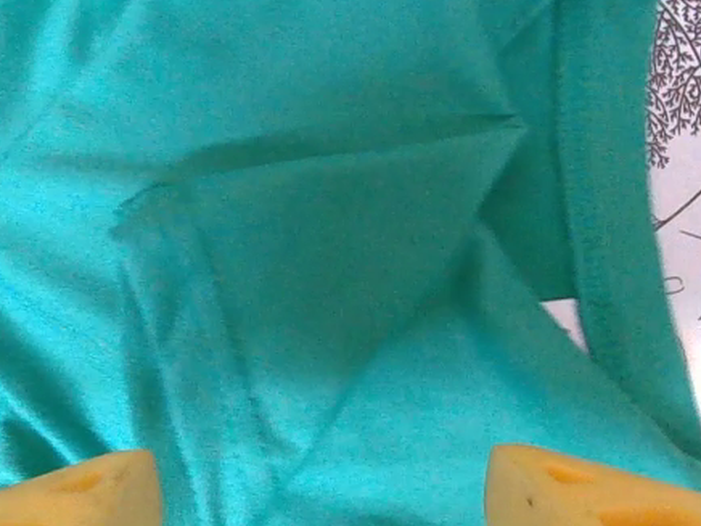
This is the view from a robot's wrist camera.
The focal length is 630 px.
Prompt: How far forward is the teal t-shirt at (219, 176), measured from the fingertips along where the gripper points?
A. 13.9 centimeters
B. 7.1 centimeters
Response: B.

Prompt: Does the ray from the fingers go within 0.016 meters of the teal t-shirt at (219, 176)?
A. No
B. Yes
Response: A.

